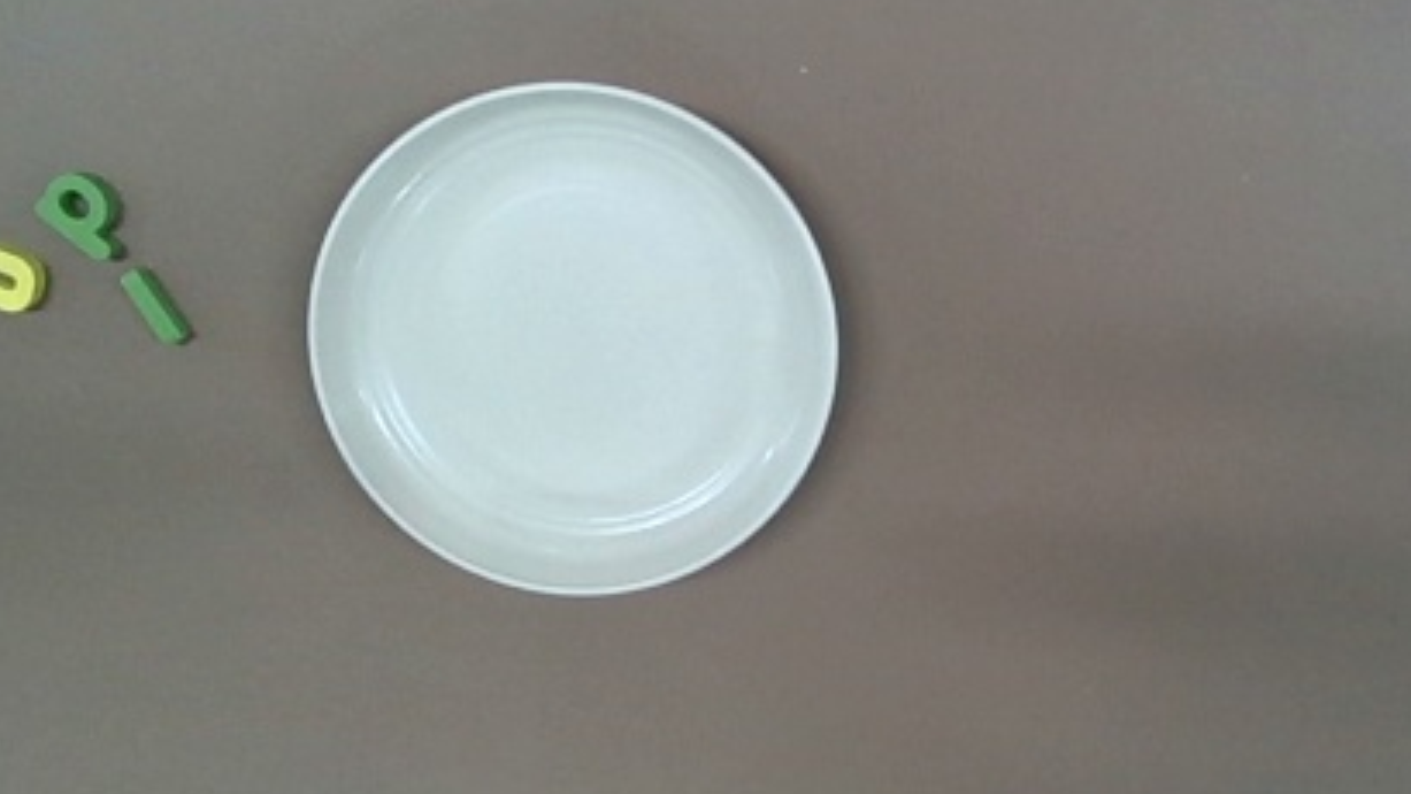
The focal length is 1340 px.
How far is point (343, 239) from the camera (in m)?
0.494
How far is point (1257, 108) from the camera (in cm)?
50.6
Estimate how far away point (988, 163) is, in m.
0.511
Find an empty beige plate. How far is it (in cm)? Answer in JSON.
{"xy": [574, 336], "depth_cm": 52.4}
